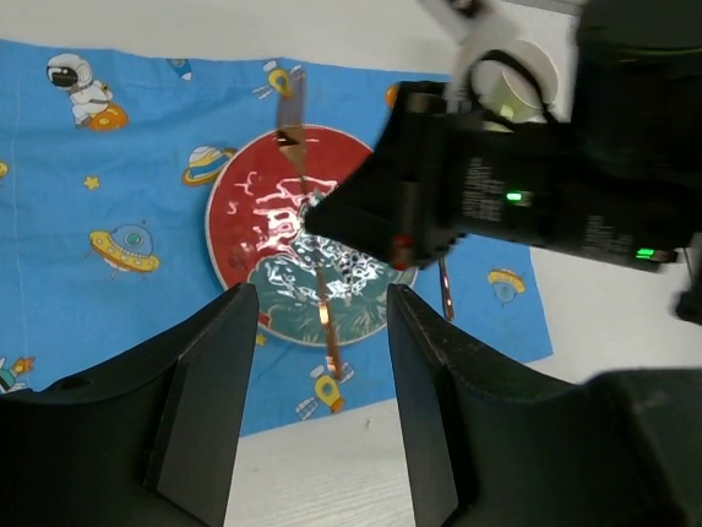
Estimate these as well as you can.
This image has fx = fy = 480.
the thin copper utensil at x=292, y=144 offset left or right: left by 1.5 in
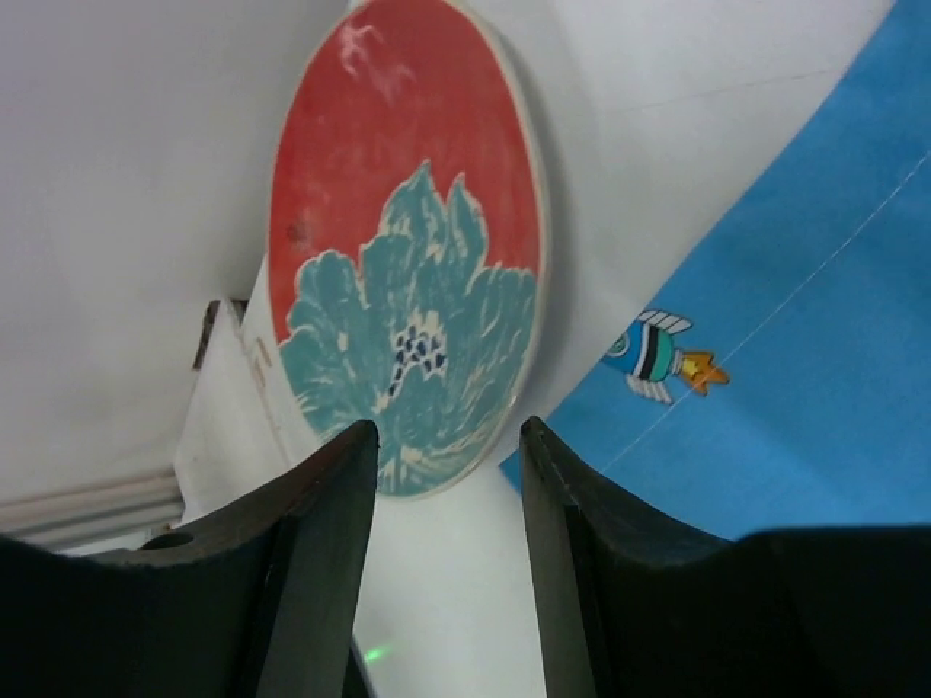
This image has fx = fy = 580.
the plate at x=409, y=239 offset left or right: left by 0.8 in
